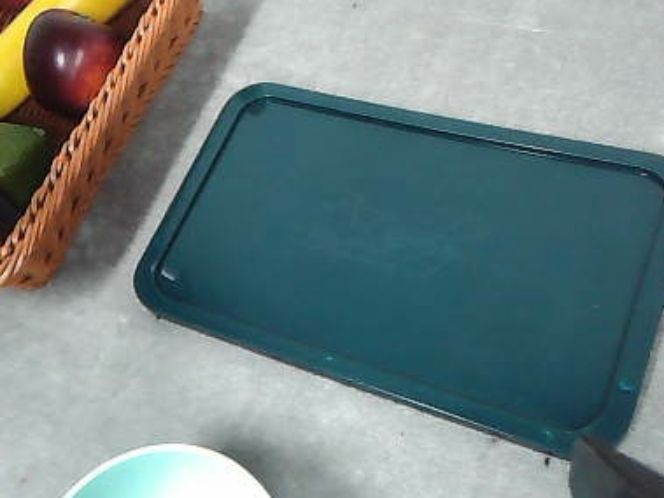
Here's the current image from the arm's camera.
Where does the dark tray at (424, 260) sit laterally compared with the fingertips? Report lengths in mm.

Right by 75 mm.

Is the basket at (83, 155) positioned less than 550 mm from the arm's fingertips? (Y/N)

Y.

Euclidean distance, fingertips → the avocado? Report lengths in mm.

372 mm.

How far forward along the gripper's pointing direction does the dark tray sit relative to the gripper's fingertips? Report lengths in mm.

283 mm.

